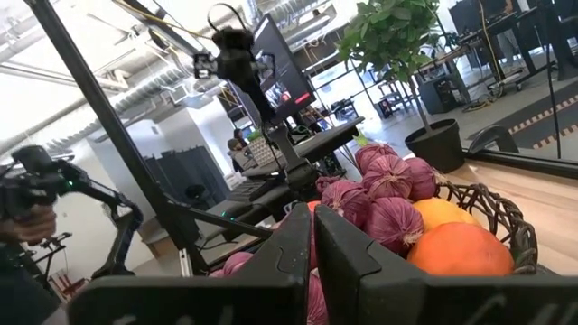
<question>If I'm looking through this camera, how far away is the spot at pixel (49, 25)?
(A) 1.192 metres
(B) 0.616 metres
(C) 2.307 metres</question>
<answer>B</answer>
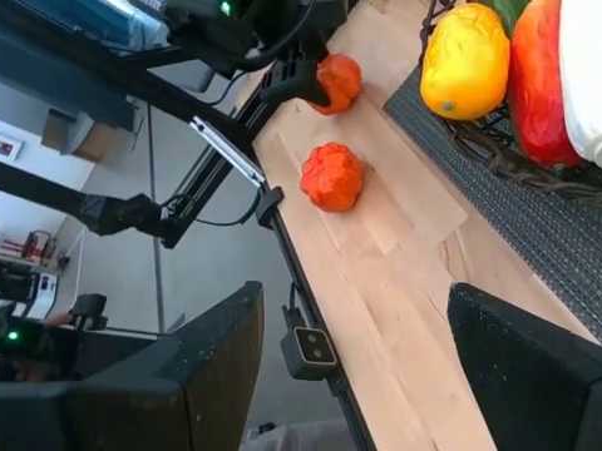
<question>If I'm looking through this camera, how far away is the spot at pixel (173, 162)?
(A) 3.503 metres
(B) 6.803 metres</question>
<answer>A</answer>
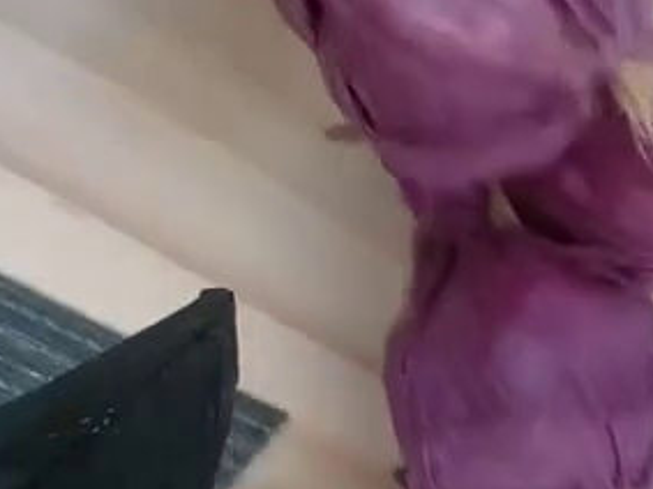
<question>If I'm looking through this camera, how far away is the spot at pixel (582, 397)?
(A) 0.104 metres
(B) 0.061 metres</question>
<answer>A</answer>
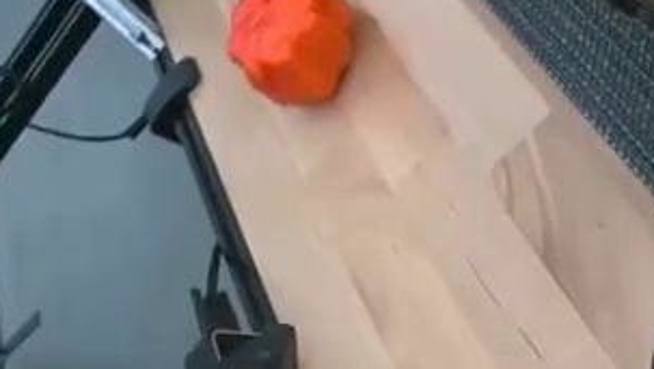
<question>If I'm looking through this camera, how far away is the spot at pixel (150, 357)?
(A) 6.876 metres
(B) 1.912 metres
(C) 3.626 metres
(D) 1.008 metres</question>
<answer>B</answer>
